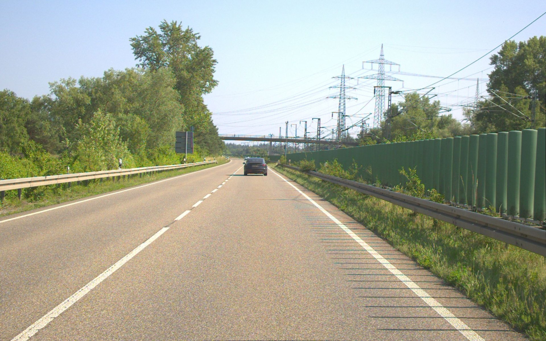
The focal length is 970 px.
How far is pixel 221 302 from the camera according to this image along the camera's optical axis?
996cm

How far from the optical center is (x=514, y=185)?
1433cm

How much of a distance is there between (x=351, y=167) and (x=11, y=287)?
31.5 metres

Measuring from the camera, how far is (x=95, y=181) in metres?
42.2

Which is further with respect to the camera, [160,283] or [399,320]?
[160,283]

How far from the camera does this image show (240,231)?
19.4 meters

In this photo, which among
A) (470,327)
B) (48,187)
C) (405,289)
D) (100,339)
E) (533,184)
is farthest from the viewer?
(48,187)

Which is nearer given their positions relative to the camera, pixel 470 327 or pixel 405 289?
pixel 470 327

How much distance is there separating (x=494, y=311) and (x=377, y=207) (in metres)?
16.2

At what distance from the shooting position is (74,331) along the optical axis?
8232mm

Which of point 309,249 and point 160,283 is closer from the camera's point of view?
point 160,283

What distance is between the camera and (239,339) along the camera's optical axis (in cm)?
806

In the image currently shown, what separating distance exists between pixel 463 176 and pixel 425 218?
347cm

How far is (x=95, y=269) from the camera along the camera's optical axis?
12.7 metres

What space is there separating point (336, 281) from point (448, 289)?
1414mm

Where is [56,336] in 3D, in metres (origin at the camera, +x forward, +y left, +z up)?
(8.14, 1.79, -1.40)

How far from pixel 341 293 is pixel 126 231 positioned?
9.24m

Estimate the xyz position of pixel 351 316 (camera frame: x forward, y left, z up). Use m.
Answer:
(9.14, -0.75, -1.39)

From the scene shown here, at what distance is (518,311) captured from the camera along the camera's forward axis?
9.14m

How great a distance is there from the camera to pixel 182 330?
8.40 meters

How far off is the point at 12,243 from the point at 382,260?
20.4 ft

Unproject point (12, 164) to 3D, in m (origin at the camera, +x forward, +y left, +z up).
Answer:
(33.35, 8.83, 0.10)

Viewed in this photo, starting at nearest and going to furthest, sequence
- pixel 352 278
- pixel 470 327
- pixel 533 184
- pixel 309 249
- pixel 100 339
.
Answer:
pixel 100 339, pixel 470 327, pixel 352 278, pixel 533 184, pixel 309 249
